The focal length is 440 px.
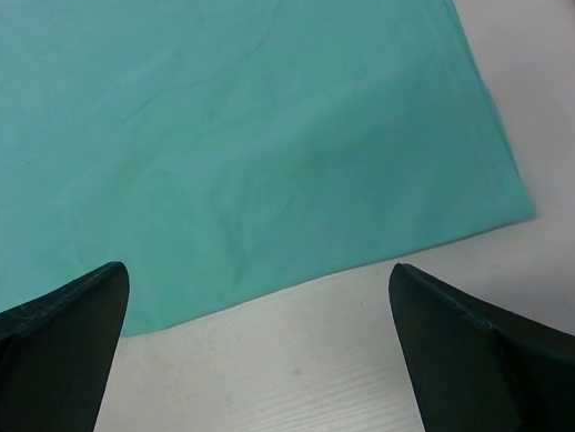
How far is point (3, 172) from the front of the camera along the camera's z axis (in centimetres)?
37.6

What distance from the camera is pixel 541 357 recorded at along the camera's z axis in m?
0.071

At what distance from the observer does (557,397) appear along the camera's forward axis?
0.066 m

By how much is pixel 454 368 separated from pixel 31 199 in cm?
37.3

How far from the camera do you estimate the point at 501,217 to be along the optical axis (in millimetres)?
273

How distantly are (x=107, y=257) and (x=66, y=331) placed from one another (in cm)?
25.5

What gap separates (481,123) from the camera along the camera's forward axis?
0.282 m

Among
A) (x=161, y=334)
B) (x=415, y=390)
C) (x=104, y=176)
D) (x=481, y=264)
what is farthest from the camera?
(x=104, y=176)

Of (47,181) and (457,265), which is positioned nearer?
(457,265)

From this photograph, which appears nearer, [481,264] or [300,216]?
[481,264]

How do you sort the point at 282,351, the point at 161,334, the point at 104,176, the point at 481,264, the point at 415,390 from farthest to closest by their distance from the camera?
the point at 104,176, the point at 161,334, the point at 282,351, the point at 481,264, the point at 415,390

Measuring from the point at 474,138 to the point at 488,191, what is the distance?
0.115 feet

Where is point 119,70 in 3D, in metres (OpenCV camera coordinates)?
(-0.143, -0.124, 0.360)

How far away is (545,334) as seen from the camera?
86 millimetres

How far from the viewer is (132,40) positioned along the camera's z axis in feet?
1.182

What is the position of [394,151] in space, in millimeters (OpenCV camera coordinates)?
(70, -43, 294)

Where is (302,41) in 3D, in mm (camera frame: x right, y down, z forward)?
(11, -128, 320)

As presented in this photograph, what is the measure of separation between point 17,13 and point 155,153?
222 millimetres

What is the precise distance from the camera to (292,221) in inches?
12.04

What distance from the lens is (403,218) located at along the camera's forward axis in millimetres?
287

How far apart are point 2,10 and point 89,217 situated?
0.789ft

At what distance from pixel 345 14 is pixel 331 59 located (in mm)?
34

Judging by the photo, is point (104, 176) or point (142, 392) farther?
point (104, 176)
